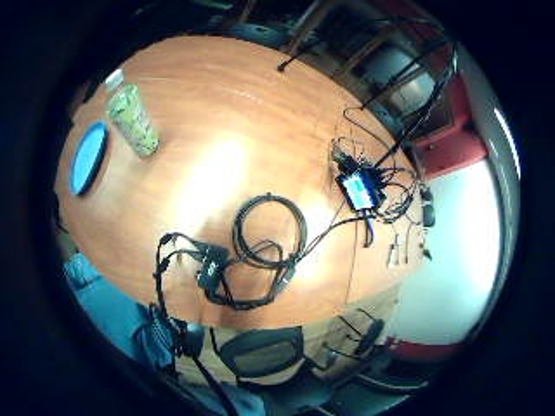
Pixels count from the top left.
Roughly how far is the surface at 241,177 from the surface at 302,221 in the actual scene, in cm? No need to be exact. approx 17cm
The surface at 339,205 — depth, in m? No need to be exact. Estimated at 0.38m.
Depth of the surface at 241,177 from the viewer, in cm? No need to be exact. The depth is 28cm.
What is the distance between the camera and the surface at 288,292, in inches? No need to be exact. Somewhere near 11in.
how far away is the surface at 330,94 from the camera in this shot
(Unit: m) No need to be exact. Estimated at 0.52m.
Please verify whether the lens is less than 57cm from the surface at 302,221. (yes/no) yes
